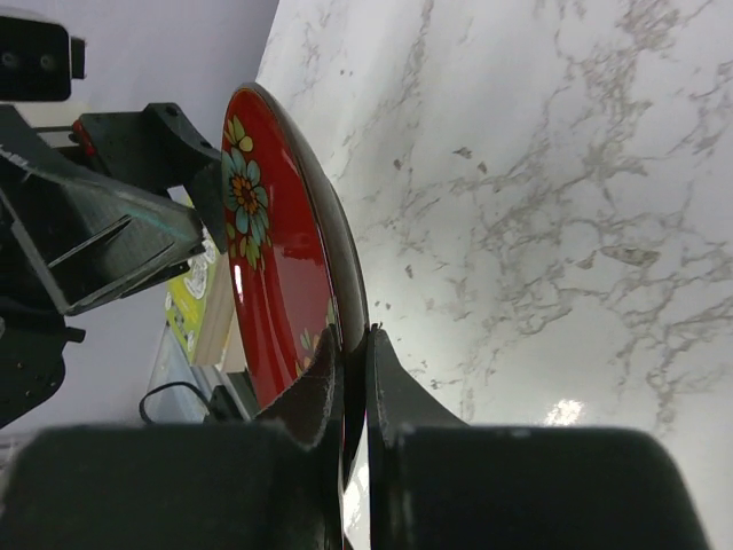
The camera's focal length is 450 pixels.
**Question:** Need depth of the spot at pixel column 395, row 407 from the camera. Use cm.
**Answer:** 8.3 cm

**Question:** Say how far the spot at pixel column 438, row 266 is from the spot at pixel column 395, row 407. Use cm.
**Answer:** 23.6 cm

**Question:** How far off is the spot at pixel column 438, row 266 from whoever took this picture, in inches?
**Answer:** 12.3 in

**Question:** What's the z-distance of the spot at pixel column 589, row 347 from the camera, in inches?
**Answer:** 9.2 in

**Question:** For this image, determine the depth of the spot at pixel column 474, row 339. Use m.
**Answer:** 0.286 m

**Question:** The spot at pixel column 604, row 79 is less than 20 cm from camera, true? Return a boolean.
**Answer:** false

